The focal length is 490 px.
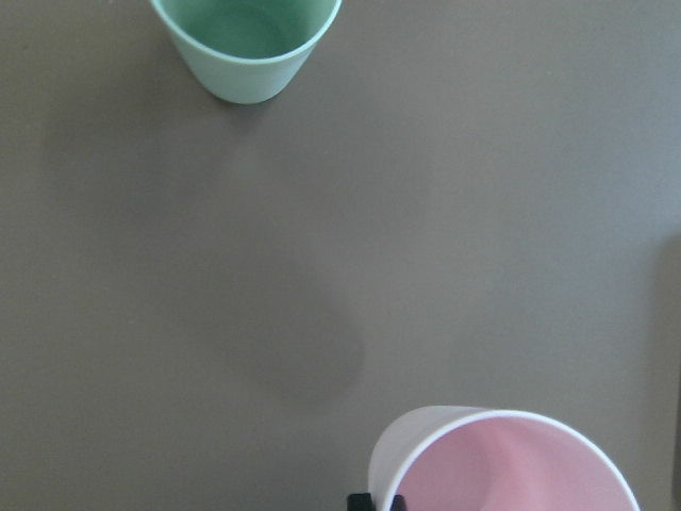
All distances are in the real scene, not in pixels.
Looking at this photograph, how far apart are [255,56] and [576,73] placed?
7.53 inches

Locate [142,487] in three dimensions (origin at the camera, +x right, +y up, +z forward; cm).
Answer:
(-10.0, -11.5, 24.9)

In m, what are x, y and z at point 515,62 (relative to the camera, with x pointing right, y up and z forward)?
(0.103, 0.116, 0.291)

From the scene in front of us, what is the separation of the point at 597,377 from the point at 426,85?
20.3 cm

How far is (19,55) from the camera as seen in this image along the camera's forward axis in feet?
0.785

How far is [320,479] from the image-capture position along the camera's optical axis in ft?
0.876

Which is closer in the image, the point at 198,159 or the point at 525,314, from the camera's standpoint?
the point at 198,159

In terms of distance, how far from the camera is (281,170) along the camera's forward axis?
0.264 meters

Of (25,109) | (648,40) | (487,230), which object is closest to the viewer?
(25,109)

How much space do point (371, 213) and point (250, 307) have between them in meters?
0.083

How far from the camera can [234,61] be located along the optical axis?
0.190m

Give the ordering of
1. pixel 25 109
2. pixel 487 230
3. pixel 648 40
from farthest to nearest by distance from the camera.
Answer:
pixel 648 40 → pixel 487 230 → pixel 25 109

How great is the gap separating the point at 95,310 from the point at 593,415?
289 mm

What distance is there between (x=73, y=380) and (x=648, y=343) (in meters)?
0.330

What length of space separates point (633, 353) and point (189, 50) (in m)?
0.301

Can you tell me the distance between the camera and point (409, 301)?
0.277 meters

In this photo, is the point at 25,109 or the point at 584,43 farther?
the point at 584,43

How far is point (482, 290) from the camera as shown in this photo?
28.6 centimetres

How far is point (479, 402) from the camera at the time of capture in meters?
0.285

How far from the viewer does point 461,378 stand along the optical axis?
0.283 m

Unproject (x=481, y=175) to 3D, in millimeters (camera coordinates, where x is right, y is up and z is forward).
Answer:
(81, 48, 286)

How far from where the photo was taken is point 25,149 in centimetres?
24.0

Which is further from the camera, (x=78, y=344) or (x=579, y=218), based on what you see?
(x=579, y=218)
